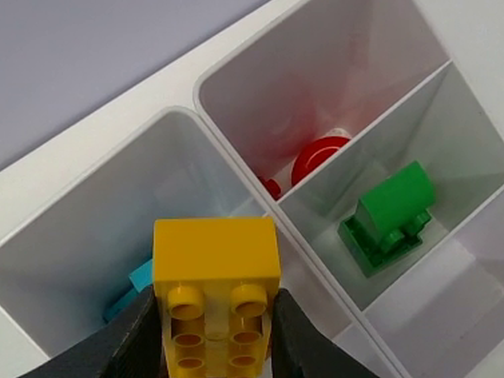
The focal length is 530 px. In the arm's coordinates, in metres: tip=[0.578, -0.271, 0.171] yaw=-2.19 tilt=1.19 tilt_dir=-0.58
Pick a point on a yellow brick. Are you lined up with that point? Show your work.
Yellow brick: pixel (218, 273)
Where the gripper would land, going straight down: (218, 297)
Offset right in the picture ≈ 0.003 m
Offset up in the picture ≈ 0.002 m
Picture right, in the arm's axes = (cos(yaw), sin(yaw)) = (cos(-2.19), sin(-2.19)) = (-0.580, -0.814)
Picture up, in the arm's axes = (-sin(yaw), cos(yaw)) = (0.814, -0.580)
Move = offset right × picture right + offset up × picture up = 0.003 × (-0.580, -0.814) + 0.002 × (0.814, -0.580) = (0.000, -0.004) m
Goal = tip + move = (0.578, -0.271) + (0.000, -0.004) = (0.578, -0.275) m
Distance to move = √(0.000² + (-0.004)²) = 0.004 m
Lined up (within 0.02 m)? 0.004 < 0.02, so yes
